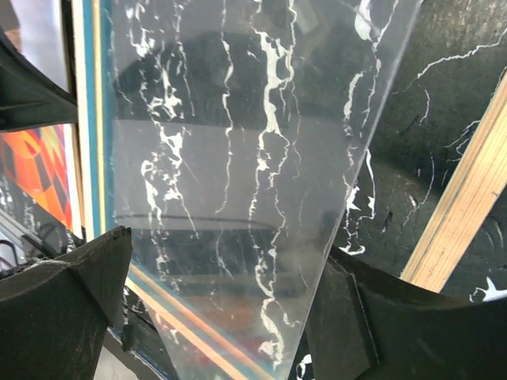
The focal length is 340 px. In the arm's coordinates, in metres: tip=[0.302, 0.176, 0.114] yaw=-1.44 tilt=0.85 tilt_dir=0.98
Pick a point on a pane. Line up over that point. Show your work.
Pane: pixel (247, 90)
Where the gripper would land: (314, 180)
Offset right in the image ≈ -0.053 m
Offset up in the image ≈ 0.053 m
Image right, in the arm's axes = (cos(yaw), sin(yaw)) = (cos(-1.44), sin(-1.44)) = (0.130, -0.991)
Image up, in the arm's axes = (-sin(yaw), cos(yaw)) = (0.991, 0.130)
Move = offset right × image right + offset up × image up = -0.053 × (0.130, -0.991) + 0.053 × (0.991, 0.130) = (0.046, 0.059) m
Goal = tip + move = (0.302, 0.176) + (0.046, 0.059) = (0.348, 0.235) m
Length of the move = √(0.046² + 0.059²) = 0.075 m
Lined up before the move (within 0.02 m)? 0.075 ≥ 0.02, so no
